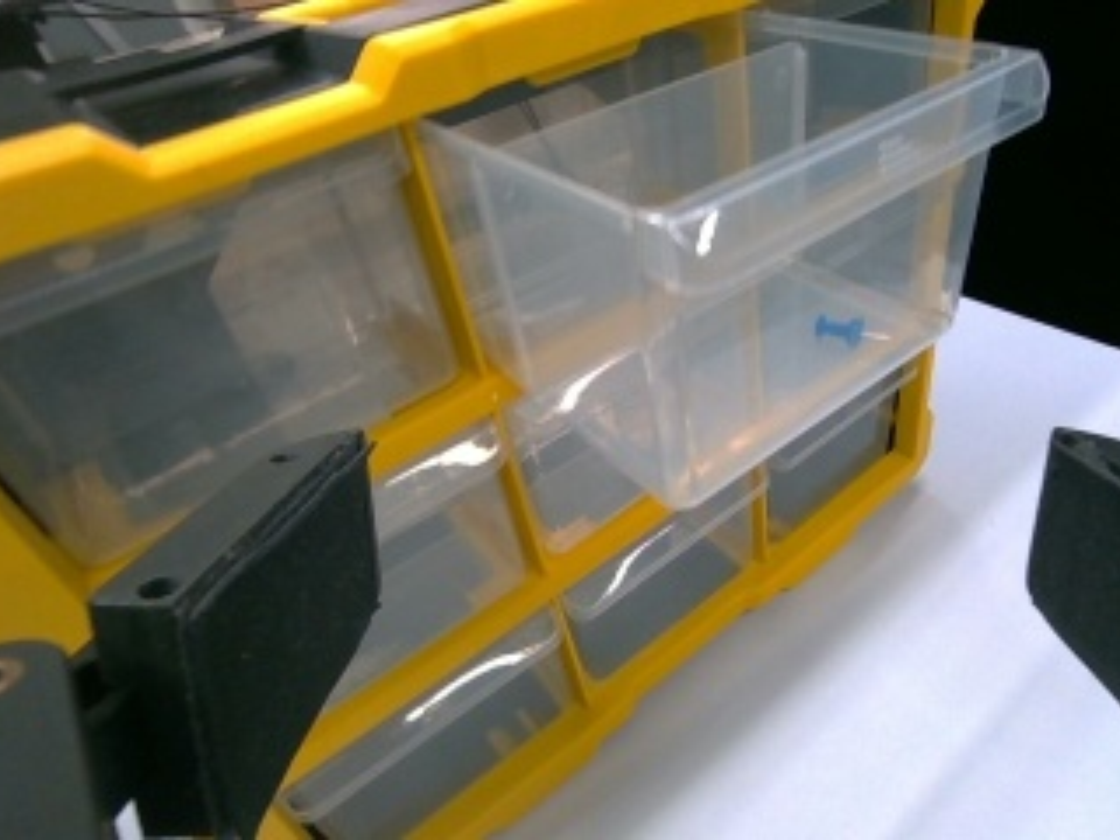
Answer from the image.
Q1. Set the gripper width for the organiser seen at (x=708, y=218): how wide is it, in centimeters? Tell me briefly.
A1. The organiser seen at (x=708, y=218) is approximately 10.1 centimeters in width.

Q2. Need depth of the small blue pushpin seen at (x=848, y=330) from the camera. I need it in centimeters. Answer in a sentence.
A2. From where the picture was taken, the small blue pushpin seen at (x=848, y=330) is about 20.3 centimeters away.

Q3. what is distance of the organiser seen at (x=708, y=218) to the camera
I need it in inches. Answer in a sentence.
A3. Seen from the camera, the organiser seen at (x=708, y=218) lies at a depth of 5.2 inches.

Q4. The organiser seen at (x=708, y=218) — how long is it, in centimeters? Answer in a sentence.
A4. At its longest, the organiser seen at (x=708, y=218) measures roughly 14.7 centimeters.

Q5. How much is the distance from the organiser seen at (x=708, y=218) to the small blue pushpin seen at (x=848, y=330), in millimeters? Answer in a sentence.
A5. The real-world distance between the organiser seen at (x=708, y=218) and the small blue pushpin seen at (x=848, y=330) is approximately 84 millimeters.

